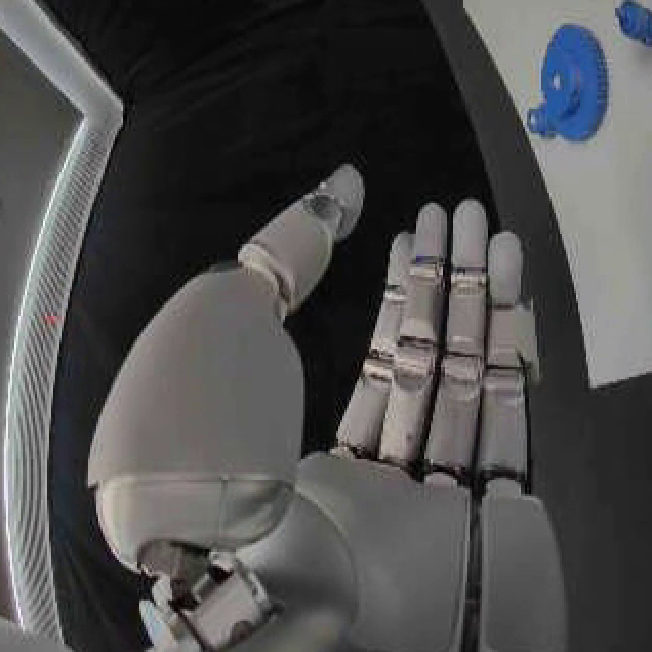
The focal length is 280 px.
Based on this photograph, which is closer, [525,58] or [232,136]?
[525,58]

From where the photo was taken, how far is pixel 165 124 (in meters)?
1.106

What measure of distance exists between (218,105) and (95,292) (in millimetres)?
929

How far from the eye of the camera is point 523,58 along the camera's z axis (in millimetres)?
118

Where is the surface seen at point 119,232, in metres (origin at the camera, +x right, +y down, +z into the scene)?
(-0.976, -0.336, 1.092)

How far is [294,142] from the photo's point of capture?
2.896ft

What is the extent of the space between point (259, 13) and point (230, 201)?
855mm

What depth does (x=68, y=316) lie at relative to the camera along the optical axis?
1.143m

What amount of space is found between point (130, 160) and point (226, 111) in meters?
0.625

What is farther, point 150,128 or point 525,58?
point 150,128

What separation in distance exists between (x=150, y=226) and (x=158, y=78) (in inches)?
31.65

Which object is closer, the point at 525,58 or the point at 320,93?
the point at 525,58

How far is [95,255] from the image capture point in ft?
3.742

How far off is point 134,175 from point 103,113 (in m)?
0.475

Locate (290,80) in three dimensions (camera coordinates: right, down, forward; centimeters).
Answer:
(-14.0, -76.1, 92.8)

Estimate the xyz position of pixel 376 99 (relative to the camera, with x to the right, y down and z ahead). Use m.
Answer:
(0.170, -0.601, 0.811)

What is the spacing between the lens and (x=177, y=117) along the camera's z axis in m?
1.085

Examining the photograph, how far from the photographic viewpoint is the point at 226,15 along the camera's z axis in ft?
3.219

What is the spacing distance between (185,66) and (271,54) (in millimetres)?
583

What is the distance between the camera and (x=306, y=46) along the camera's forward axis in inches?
36.62

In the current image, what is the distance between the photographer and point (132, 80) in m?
1.126
